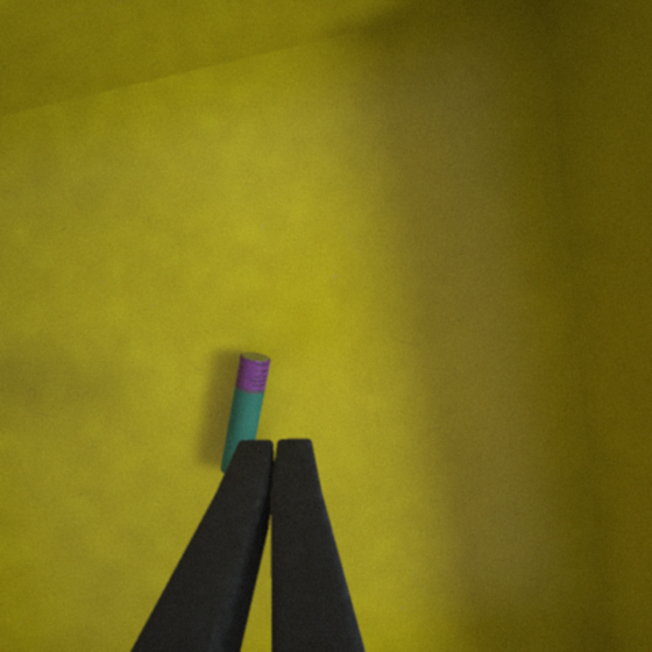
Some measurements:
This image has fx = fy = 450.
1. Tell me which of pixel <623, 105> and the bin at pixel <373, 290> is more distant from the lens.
The bin at pixel <373, 290>
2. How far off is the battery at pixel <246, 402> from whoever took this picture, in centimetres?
Approximately 15.4cm
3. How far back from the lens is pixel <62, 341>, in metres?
Approximately 0.161m
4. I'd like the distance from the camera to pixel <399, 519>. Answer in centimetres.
Approximately 17.4cm
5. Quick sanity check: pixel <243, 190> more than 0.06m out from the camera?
Yes
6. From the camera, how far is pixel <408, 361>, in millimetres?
Approximately 161mm
